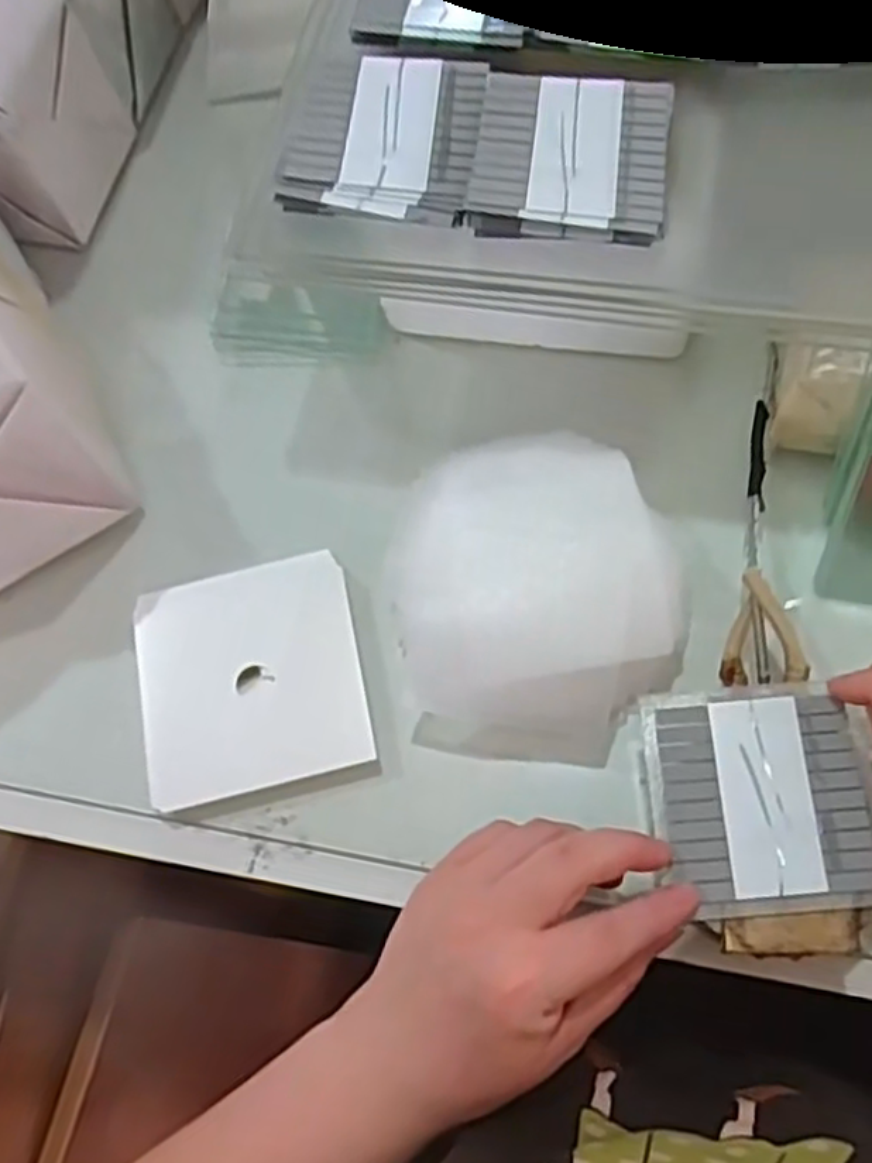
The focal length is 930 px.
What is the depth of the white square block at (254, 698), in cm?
43.7
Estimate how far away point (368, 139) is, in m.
0.40
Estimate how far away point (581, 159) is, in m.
0.39
